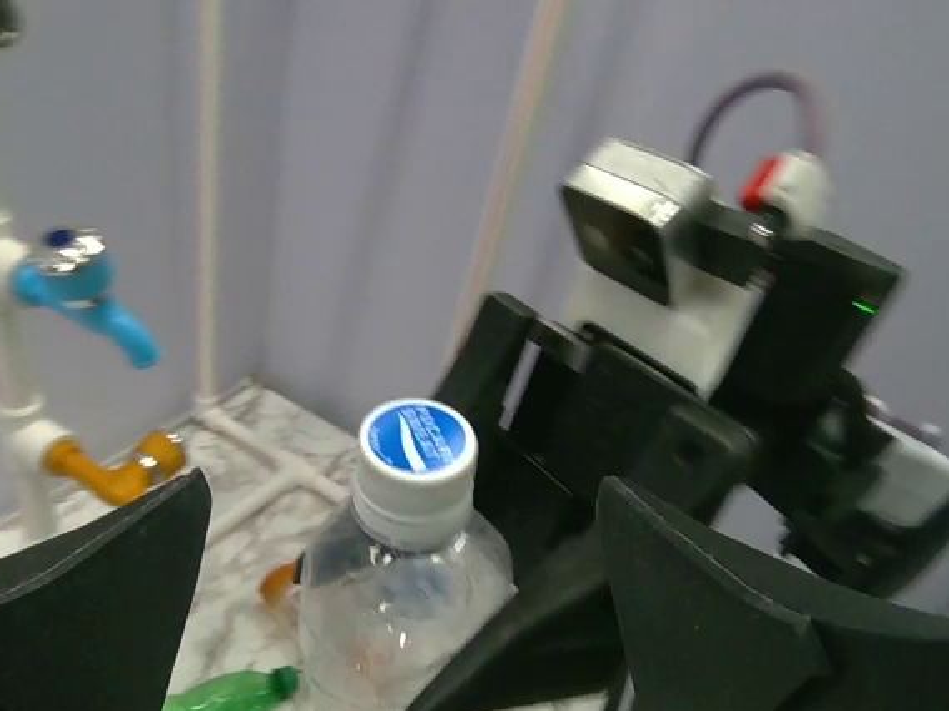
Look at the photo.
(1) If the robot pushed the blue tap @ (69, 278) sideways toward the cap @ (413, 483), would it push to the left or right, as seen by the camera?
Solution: right
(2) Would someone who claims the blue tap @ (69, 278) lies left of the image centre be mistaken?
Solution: no
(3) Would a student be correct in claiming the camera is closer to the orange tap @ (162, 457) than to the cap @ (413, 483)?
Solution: no
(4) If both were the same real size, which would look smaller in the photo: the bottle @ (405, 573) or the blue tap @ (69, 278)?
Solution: the blue tap
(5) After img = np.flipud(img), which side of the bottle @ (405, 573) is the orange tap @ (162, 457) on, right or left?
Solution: left
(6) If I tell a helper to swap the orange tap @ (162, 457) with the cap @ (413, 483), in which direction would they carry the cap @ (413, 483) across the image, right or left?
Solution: left
